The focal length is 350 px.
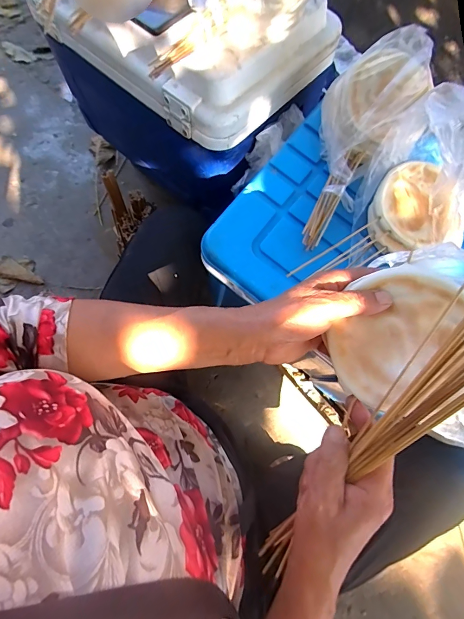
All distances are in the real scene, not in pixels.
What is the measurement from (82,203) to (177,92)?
2.129ft

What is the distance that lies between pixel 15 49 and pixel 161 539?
5.457 feet

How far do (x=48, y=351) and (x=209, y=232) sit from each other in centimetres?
28.4

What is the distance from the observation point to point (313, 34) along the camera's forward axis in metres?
0.554

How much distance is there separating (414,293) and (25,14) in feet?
5.683

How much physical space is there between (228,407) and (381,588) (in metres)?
0.508

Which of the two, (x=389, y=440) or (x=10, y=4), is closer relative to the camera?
(x=389, y=440)

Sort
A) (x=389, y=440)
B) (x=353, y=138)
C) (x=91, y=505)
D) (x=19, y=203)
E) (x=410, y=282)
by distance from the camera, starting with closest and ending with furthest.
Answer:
(x=91, y=505) < (x=389, y=440) < (x=410, y=282) < (x=353, y=138) < (x=19, y=203)

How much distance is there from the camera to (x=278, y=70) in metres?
0.541

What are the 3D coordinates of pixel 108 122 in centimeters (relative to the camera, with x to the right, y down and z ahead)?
(-27.0, -40.9, 77.4)

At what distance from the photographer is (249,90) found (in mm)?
529

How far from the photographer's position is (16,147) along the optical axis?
1.126m

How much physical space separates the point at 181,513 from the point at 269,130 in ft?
1.766

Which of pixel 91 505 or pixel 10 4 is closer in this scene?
pixel 91 505

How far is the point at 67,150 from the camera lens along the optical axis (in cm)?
113.3

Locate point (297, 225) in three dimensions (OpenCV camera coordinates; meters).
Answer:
(0.094, -0.121, 0.510)

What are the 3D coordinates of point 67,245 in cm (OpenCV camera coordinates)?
(-48.3, -18.8, 103.7)

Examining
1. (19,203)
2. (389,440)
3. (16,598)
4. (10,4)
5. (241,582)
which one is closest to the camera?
(16,598)

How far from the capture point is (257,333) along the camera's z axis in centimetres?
28.3

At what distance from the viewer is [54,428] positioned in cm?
21.3

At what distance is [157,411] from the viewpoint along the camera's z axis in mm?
356

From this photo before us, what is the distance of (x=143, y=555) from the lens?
0.212m
